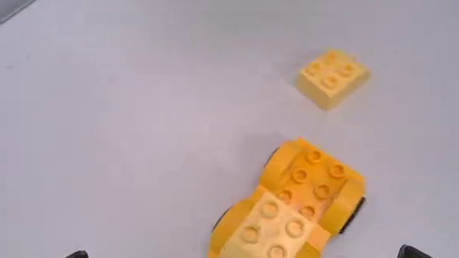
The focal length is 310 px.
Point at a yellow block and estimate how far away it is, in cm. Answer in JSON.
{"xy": [332, 80], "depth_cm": 22.0}
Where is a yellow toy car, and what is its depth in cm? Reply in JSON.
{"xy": [269, 229], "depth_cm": 15.9}
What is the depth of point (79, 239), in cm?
20.2
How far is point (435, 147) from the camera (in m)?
0.214
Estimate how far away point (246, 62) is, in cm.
25.9
